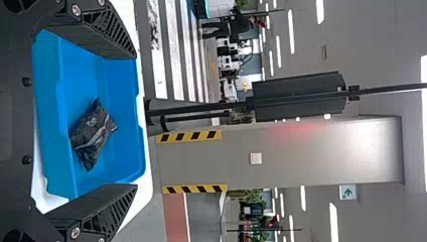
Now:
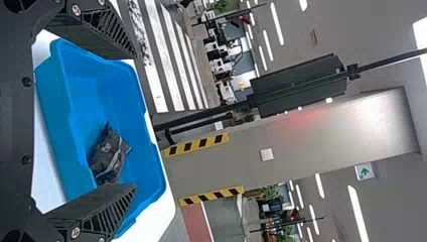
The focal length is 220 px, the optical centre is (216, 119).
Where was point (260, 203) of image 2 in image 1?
[242, 204]
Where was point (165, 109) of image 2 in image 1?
[165, 96]
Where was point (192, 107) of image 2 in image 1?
[192, 99]
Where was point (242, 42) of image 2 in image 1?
[253, 44]
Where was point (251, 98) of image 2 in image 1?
[250, 100]
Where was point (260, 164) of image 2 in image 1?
[247, 167]
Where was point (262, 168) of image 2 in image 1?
[249, 171]
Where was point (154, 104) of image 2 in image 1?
[154, 88]
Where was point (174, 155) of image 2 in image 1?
[165, 143]
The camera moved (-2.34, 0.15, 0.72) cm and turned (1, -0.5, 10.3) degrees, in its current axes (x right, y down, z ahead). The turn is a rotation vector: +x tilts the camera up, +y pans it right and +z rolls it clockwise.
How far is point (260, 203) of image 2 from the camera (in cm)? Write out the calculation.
Match in image 1: (242, 204)
Lens distortion: small
With the camera's turn undone = (242, 204) rotated by (-1, 0.5, -10.3) degrees = (259, 202)
Disparity in x = 259 - 260 = -1 px, too small to triangulate
Depth by eye ≈ 813.8 cm
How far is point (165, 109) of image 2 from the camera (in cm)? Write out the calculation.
Match in image 1: (165, 96)
Lens distortion: small
With the camera's turn undone = (165, 96) rotated by (-1, 0.5, -10.3) degrees = (164, 109)
Disparity in x = 164 - 165 = -1 px, too small to triangulate
Depth by eye ≈ 306.9 cm
